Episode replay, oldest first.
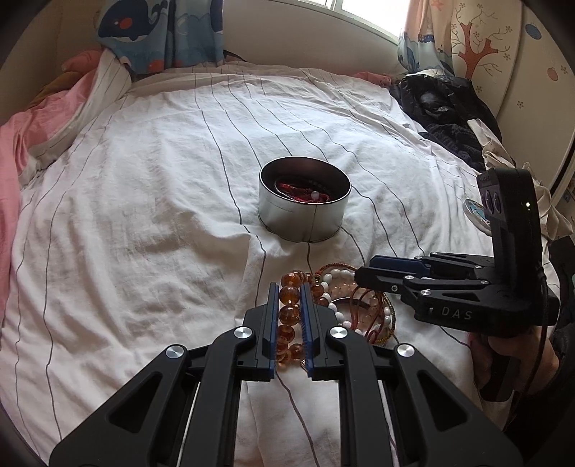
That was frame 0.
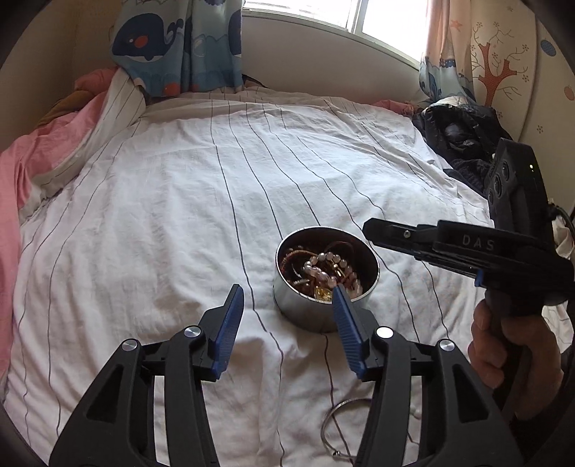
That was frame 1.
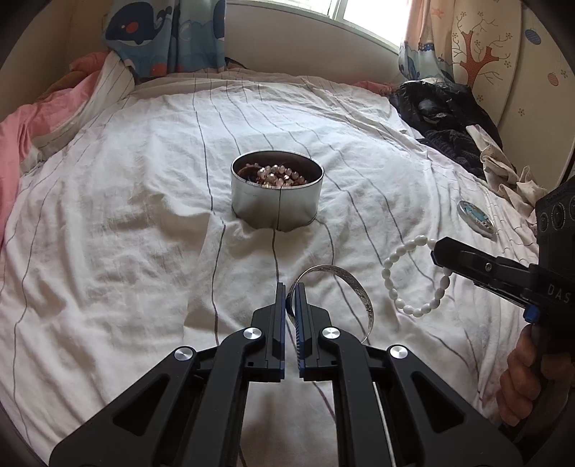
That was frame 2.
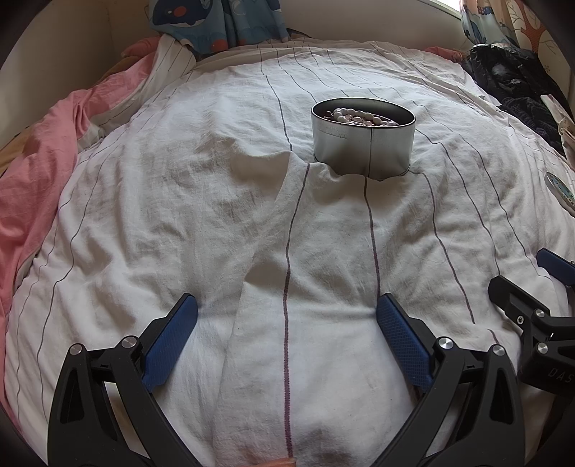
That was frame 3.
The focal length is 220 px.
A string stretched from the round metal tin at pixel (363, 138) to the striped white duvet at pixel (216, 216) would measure 11.9 cm.
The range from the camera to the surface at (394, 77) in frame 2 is 103.0 cm.
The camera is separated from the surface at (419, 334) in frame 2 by 14.4 cm.
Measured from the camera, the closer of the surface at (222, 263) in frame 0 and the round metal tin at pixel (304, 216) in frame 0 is the surface at (222, 263) in frame 0.
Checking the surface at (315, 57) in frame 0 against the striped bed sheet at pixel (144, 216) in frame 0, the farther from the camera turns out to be the surface at (315, 57) in frame 0.
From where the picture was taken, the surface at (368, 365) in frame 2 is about 6.4 cm away.
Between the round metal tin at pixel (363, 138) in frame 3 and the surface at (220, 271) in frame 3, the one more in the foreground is the surface at (220, 271) in frame 3.
